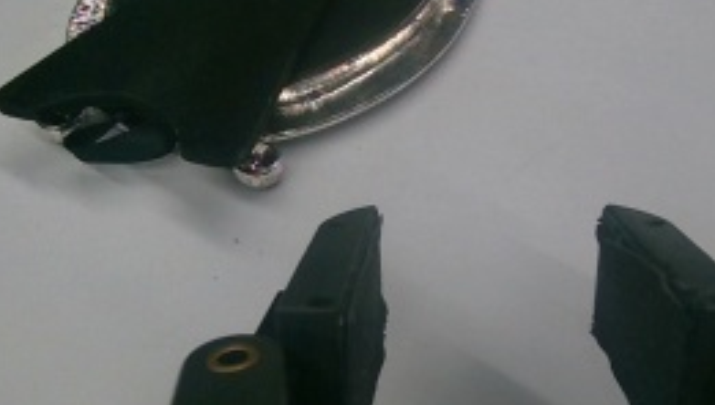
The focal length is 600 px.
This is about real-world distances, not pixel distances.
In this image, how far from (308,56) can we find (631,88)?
100mm

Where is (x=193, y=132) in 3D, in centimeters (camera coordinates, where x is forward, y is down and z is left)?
(14.7, -1.6, 3.8)

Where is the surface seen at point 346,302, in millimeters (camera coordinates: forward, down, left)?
(72, 12, 1)

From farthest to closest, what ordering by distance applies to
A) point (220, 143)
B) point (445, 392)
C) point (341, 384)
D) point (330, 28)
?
point (330, 28), point (220, 143), point (445, 392), point (341, 384)

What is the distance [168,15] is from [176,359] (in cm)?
10.0

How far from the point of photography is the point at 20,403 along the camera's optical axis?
0.414 ft

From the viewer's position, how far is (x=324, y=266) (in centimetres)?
8.0

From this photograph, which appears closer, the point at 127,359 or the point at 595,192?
the point at 127,359

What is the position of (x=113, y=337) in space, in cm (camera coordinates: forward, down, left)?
(13.4, 2.9, 5.1)

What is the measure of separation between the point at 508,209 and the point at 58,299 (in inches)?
4.22

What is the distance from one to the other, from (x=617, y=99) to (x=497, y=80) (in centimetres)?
3.8

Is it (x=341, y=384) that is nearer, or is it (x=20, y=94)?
(x=341, y=384)

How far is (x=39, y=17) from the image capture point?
0.21 meters

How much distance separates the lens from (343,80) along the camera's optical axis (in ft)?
0.55

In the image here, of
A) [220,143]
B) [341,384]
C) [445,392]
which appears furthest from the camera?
[220,143]

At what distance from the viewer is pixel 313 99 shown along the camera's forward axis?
16.5 centimetres

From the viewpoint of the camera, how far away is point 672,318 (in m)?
0.07

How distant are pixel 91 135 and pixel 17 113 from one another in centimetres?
1.8

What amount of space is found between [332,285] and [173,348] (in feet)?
0.23

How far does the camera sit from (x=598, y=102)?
0.577 ft

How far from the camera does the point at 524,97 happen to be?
0.18 m

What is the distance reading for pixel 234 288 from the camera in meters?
0.14
